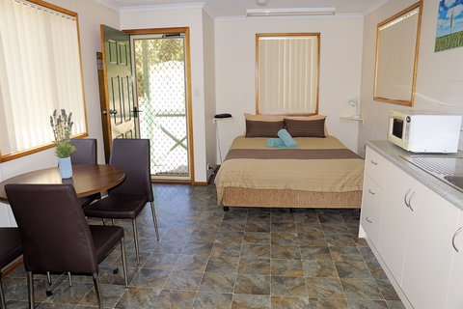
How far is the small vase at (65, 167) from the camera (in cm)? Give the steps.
Endpoints: (63, 157), (67, 179)
Physical span: about 16.2 cm
Span in pixels = sqrt((67 - 63)^2 + (179 - 157)^2) = 22 px
Focal length: about 320 px
Depth = focal length * physical span / span in pixels = 320 * 16.2 / 22 = 235.6 cm
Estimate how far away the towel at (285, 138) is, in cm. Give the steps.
Endpoints: (279, 130), (293, 147)
Physical span: about 30.2 cm
Span in pixels = sqrt((293 - 279)^2 + (147 - 130)^2) = 22 px
Depth = focal length * physical span / span in pixels = 320 * 30.2 / 22 = 439.3 cm
